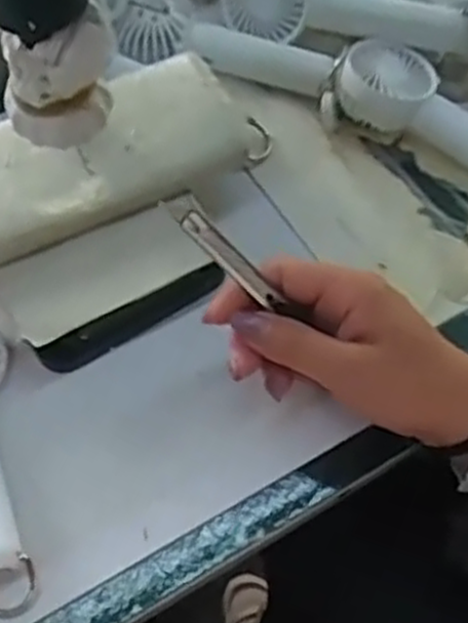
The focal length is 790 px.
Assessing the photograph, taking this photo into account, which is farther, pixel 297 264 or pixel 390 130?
pixel 390 130

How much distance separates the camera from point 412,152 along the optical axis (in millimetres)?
506

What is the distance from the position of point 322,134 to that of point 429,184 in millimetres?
72

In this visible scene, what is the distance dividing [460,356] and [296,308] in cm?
8.0

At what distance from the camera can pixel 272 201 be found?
0.49m

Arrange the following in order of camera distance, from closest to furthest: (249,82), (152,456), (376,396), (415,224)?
1. (376,396)
2. (152,456)
3. (415,224)
4. (249,82)

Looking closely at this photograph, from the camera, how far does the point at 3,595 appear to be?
360 millimetres

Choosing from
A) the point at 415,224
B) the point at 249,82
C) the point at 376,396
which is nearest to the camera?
the point at 376,396

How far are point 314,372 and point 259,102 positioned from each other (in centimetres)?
22.1

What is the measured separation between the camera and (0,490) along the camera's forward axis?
384mm

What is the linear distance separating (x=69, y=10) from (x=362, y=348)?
0.614ft

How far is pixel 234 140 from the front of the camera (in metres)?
0.45

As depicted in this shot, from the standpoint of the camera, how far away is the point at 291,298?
37.8 centimetres

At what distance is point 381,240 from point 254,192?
8.1cm

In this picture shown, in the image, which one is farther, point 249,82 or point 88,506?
point 249,82

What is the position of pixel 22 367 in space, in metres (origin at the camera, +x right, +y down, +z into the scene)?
(-0.114, 0.031, 0.421)

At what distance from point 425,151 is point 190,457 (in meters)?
0.24

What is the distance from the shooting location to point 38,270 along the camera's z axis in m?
0.41

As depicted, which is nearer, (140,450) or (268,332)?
(268,332)

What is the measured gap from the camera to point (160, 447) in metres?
0.42

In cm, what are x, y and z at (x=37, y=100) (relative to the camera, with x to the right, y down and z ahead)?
(-8.6, -9.0, 35.0)

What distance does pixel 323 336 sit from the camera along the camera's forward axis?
0.37 meters

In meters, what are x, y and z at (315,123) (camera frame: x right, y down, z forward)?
(0.049, -0.115, 0.512)
